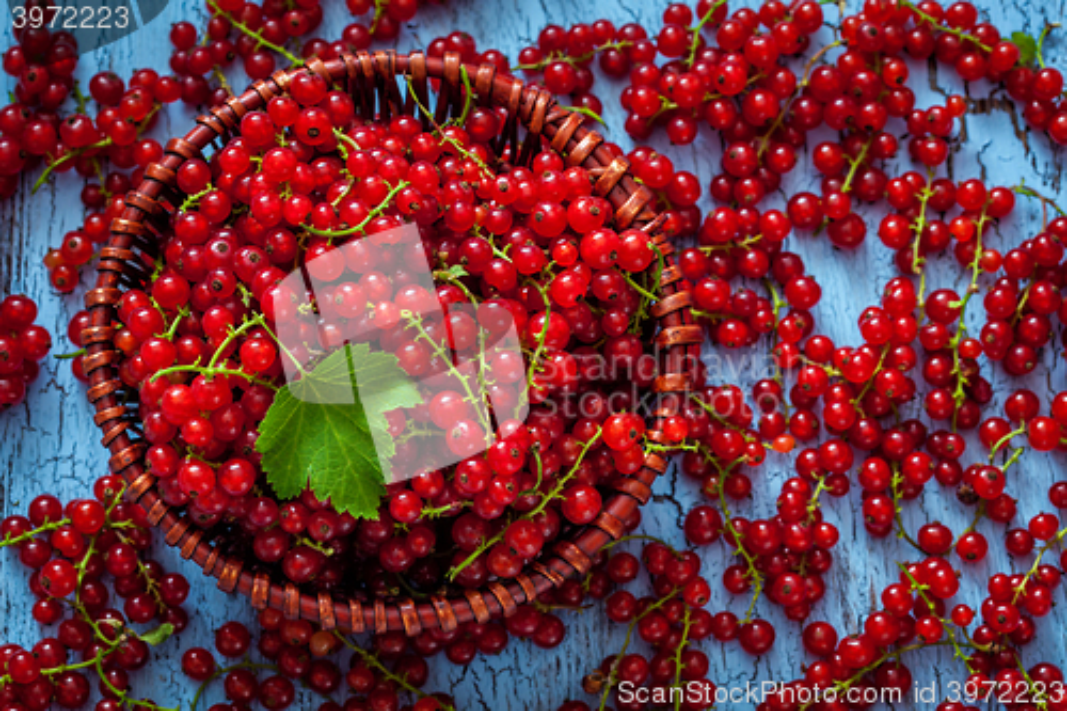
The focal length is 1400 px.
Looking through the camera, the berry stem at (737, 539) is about 42.3 cm away.
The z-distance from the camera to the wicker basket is 40.8 cm.
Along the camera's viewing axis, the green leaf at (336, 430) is 36.6 cm out.
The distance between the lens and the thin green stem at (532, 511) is 36.8 cm.
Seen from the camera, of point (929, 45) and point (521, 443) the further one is point (929, 45).
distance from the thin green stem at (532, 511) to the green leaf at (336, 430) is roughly 5.6 cm
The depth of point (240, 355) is 35.9 cm.
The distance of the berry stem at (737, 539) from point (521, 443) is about 9.8 cm.
